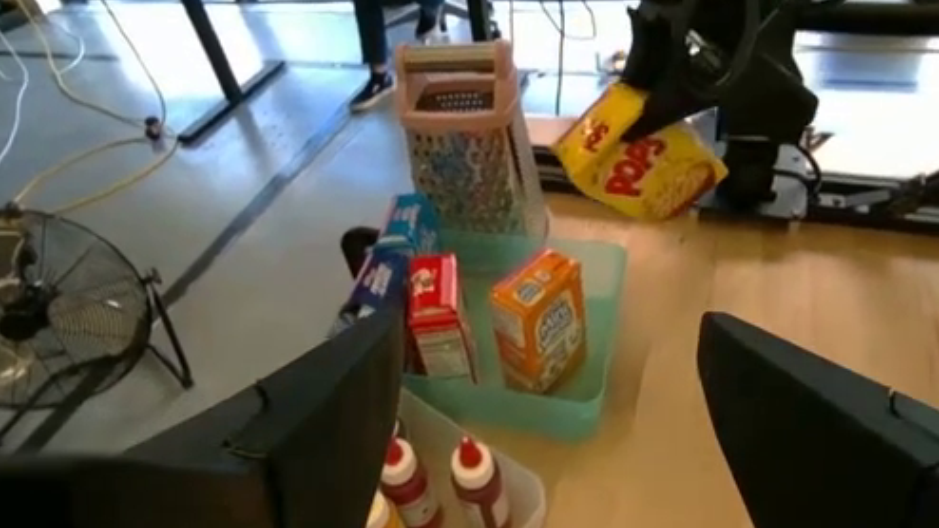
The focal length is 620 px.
Q1. Does the end effector have to travel left to line up with the yellow cereal box at (649, 175)? Answer yes or no.
A1. No

Q2. For alignment with the red box at (438, 325), is a rightward move of the end effector required? Answer yes or no.
A2. No

